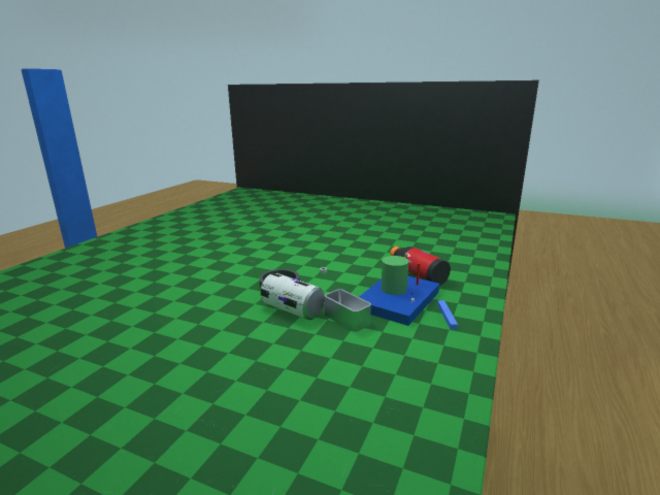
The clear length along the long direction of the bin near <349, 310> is 8.5 cm.
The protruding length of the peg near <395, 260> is 6.6 cm.
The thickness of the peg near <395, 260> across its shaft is 5.4 cm.
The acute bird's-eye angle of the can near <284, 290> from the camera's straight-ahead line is 53°.
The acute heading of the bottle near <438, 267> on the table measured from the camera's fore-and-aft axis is 32°.
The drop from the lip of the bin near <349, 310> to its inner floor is 3.9 cm.
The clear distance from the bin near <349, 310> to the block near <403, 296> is 1.3 cm.
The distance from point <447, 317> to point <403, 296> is 9.9 cm.
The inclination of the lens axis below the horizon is 21°.
